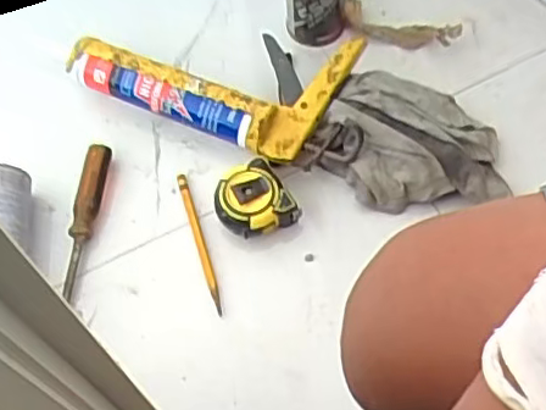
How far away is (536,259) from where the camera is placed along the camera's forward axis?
1.137ft

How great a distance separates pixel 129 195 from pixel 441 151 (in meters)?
0.310

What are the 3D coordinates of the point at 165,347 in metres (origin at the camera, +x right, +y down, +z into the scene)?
(-0.100, 0.131, 0.685)

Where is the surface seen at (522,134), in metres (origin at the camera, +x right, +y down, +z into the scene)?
(0.256, -0.072, 0.763)

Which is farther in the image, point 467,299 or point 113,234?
point 113,234

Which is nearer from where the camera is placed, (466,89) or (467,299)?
(467,299)

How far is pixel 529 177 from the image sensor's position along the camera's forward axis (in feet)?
2.438

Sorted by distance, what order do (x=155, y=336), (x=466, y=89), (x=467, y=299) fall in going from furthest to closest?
1. (x=466, y=89)
2. (x=155, y=336)
3. (x=467, y=299)

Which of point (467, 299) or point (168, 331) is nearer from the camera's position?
point (467, 299)

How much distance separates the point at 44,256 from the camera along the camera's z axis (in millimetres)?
745

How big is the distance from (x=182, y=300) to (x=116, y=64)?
250mm

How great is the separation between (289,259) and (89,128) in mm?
268

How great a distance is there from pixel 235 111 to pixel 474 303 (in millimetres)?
424

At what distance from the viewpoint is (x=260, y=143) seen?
28.58 inches

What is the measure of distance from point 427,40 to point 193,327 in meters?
0.390

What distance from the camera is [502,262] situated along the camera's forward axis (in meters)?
0.351

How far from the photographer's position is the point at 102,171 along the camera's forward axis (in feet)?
2.438

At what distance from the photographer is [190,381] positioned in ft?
2.203

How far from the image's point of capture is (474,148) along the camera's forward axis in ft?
2.403

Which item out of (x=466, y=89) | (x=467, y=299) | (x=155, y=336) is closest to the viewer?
(x=467, y=299)

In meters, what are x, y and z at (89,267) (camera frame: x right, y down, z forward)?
(-0.179, 0.061, 0.724)

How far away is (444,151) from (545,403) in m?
0.541

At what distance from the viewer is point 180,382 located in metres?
0.672
